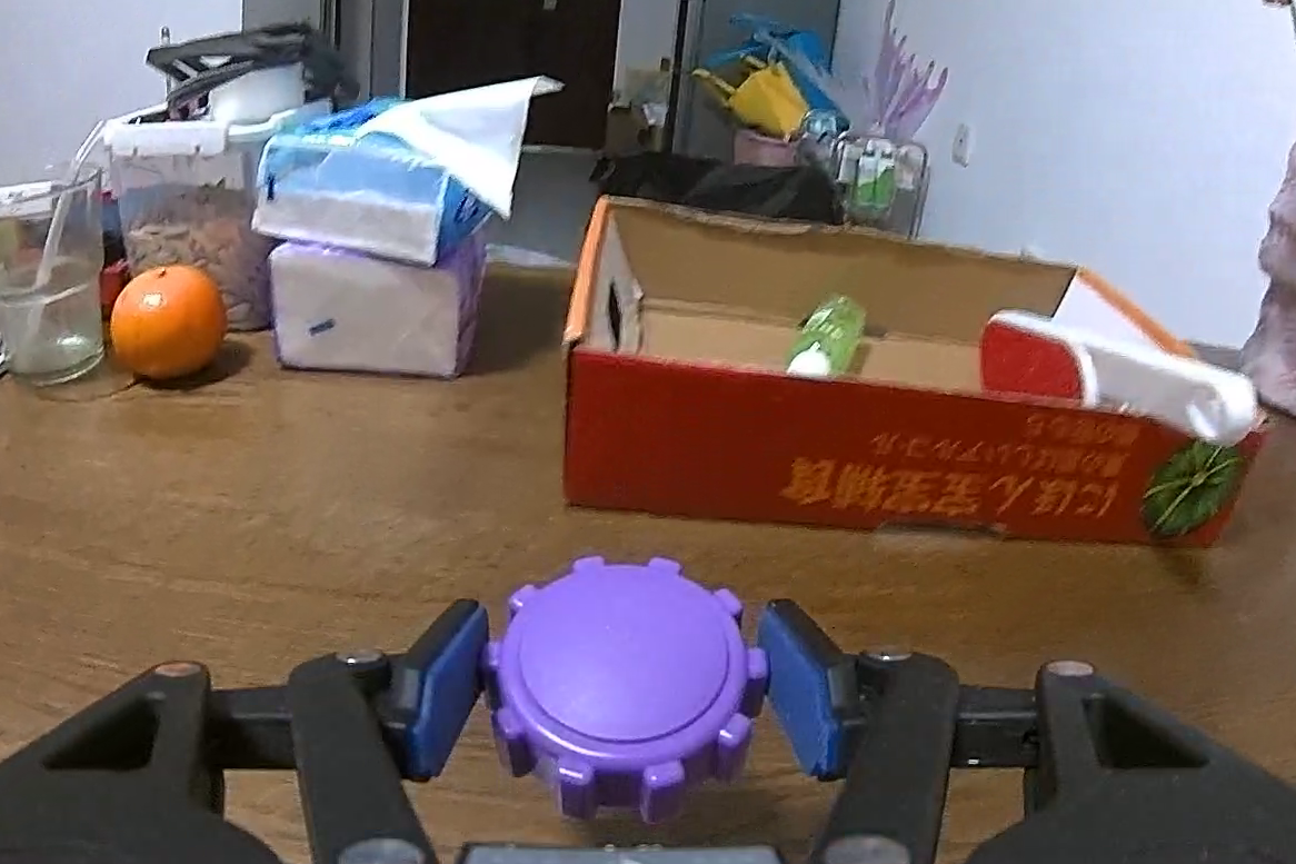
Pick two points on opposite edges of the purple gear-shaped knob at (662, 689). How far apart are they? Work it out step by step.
Physical size ≈ 4.6 cm
Endpoints: (494, 689), (766, 689)
Apparent size = 766 − 494 = 272 px
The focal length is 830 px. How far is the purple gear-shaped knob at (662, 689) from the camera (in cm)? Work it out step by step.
Distance = focal length × physical size / apparent size = 830 × 4.6 / 272 = 14.0 cm
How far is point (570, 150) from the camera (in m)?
4.549
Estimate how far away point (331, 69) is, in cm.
43.7
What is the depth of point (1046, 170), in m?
1.405
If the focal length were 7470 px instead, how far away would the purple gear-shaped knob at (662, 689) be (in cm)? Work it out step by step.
Distance = focal length × physical size / apparent size = 7470 × 4.6 / 272 = 126.3 cm
